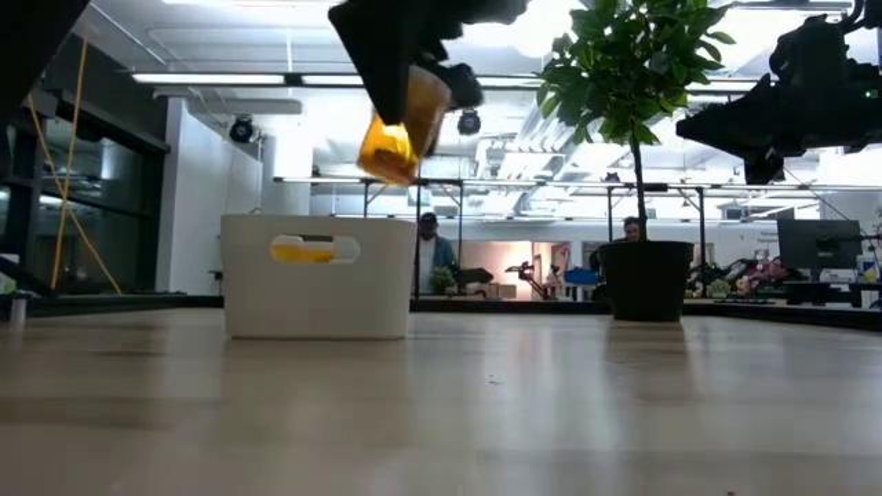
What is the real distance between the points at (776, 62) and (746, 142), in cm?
10.1
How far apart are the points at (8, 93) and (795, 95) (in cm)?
65.5
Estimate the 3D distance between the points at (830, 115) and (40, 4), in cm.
65.6
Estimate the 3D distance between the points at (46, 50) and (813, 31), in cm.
61.7
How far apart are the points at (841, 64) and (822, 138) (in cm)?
8.4
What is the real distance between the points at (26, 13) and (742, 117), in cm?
61.3
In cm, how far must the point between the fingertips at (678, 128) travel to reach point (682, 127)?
0.6
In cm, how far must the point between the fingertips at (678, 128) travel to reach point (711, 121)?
2.9
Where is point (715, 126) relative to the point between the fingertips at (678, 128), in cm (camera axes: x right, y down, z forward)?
2.2, 0.4, -2.4
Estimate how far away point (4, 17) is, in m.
0.356
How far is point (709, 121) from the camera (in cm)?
42.5
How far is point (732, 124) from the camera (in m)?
0.414
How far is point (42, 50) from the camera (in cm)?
38.1
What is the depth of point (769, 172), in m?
0.454
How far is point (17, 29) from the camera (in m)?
0.359
